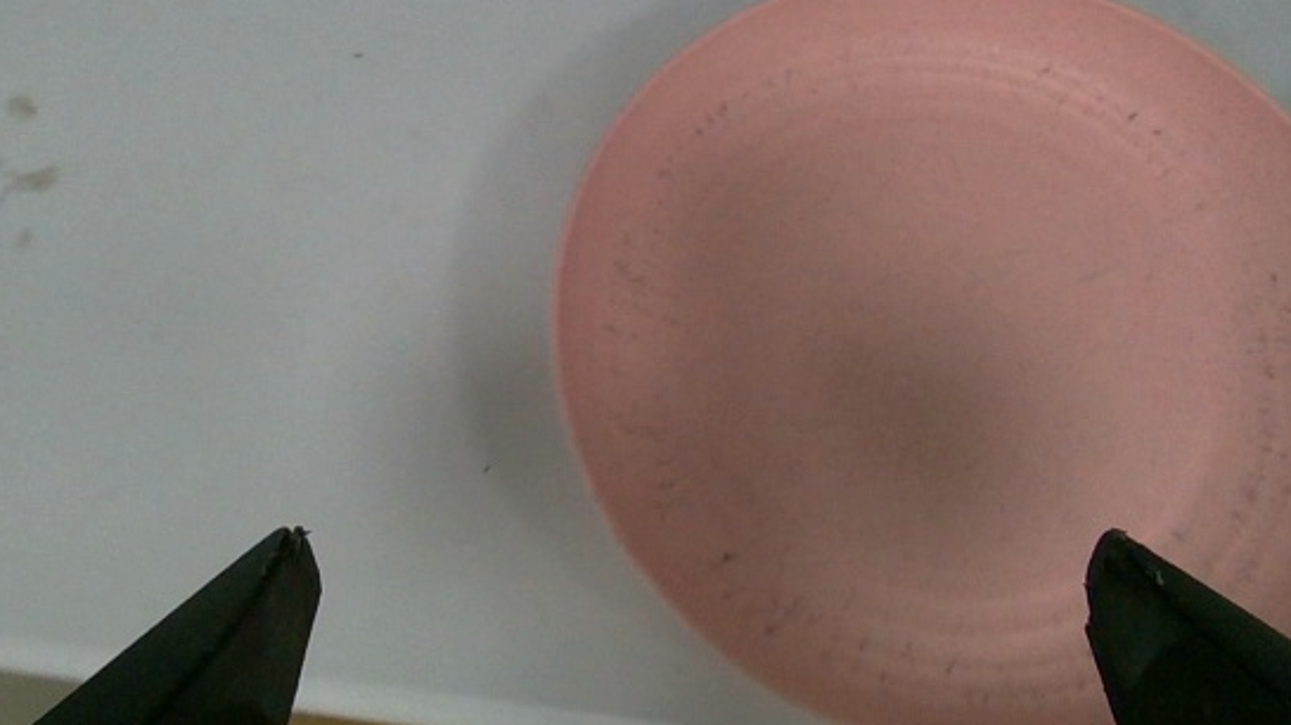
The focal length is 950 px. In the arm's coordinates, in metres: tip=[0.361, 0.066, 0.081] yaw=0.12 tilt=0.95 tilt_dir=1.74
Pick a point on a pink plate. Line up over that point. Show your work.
Pink plate: pixel (965, 361)
Where the gripper would land: (649, 670)
Error right in the picture ≈ 0.091 m
Error up in the picture ≈ 0.084 m
Picture right, in the arm's axes = (cos(yaw), sin(yaw)) = (cos(0.12), sin(0.12)) = (0.993, 0.120)
Picture up, in the arm's axes = (-sin(yaw), cos(yaw)) = (-0.120, 0.993)
Move = error right × picture right + error up × picture up = 0.091 × (0.993, 0.120) + 0.084 × (-0.120, 0.993) = (0.080, 0.094) m
New position = tip + move = (0.361, 0.066) + (0.080, 0.094) = (0.441, 0.160) m
Length of the move = √(0.080² + 0.094²) = 0.123 m
Lined up before the move (within 0.02 m)? 0.123 ≥ 0.02, so no
